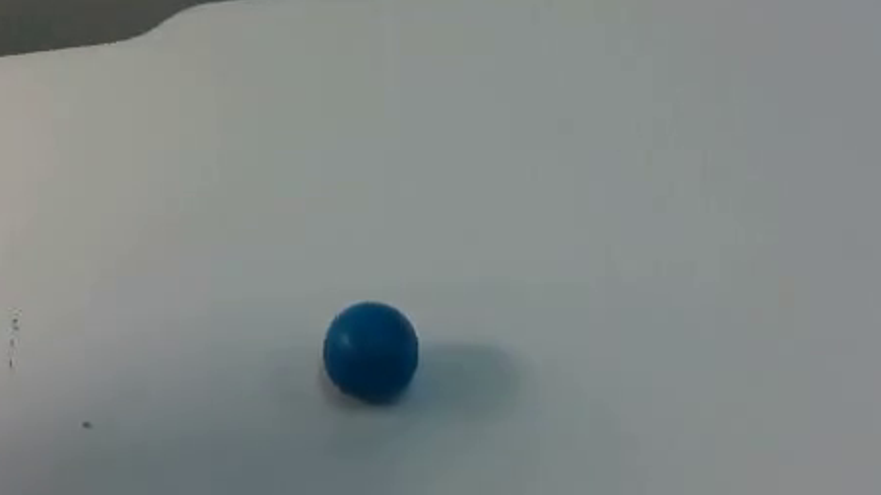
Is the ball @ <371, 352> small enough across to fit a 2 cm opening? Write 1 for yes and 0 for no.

0

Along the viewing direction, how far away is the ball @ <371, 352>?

Roughly 20 in

